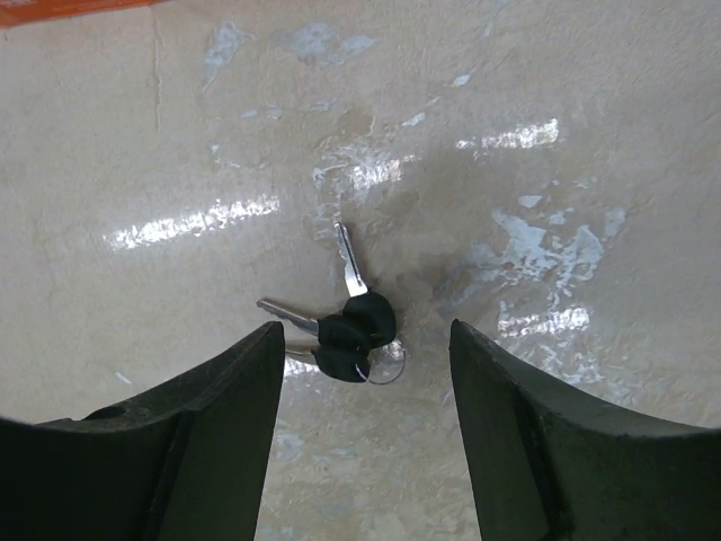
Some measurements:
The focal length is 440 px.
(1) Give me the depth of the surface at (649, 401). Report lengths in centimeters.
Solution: 18 cm
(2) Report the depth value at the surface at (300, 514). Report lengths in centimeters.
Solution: 22 cm
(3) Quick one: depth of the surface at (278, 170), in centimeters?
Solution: 18 cm
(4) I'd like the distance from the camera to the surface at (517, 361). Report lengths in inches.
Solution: 4 in
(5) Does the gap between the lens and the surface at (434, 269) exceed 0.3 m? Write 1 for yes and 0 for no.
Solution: 0
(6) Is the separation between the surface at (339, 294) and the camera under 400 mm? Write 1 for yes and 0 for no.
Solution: 1
